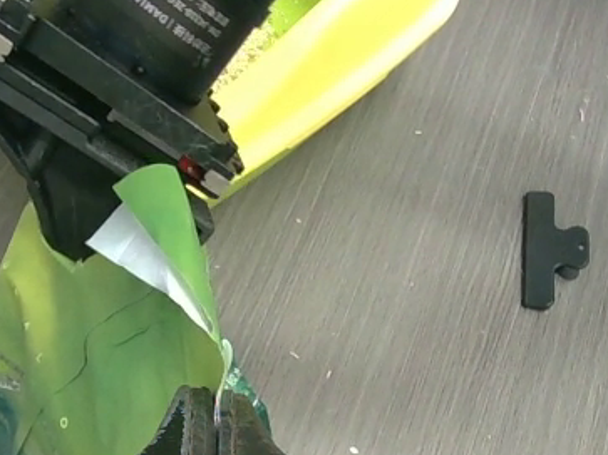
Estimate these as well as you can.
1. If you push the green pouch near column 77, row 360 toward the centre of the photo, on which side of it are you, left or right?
left
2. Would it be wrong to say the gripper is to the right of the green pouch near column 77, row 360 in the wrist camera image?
no
